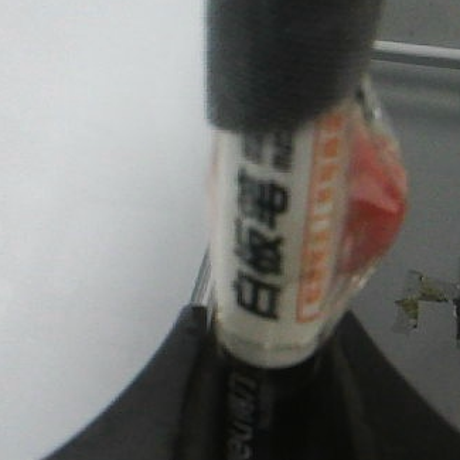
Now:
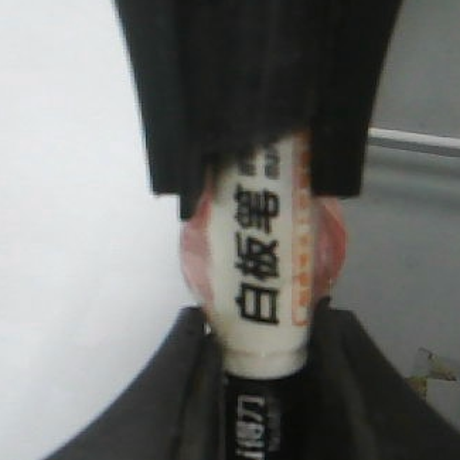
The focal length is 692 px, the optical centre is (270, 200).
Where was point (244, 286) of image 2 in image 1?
moved
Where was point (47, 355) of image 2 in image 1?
[3, 346]
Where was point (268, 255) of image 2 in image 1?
moved
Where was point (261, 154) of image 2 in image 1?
moved
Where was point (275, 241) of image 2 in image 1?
moved
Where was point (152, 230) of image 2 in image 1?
[120, 188]
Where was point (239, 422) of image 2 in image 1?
moved
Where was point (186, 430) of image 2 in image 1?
on the gripper
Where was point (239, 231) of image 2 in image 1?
moved
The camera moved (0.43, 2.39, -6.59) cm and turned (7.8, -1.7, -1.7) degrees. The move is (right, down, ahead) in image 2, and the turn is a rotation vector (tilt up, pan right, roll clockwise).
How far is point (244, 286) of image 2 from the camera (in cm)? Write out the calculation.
In image 1: it moved, so can't triangulate
Depth ≈ 10.1 cm
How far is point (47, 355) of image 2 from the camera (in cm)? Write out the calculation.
In image 1: (3, 346)
Lens distortion: small
Corrected for the turn = (3, 346) rotated by (-7.8, 1.7, 1.7) degrees = (11, 438)
Shift in y = 438 − 355 = 83 px
Pixels from centre = 438 − 200 = 238 px
Depth = (focal length × move down − pixels from centre × move ahead) ÷ shift = (692 × 2.39 − 238 × (-6.59)) ÷ 83 = (1653.88 − (-1568.42)) ÷ 83 = 3222.3 ÷ 83 = 38.8 cm
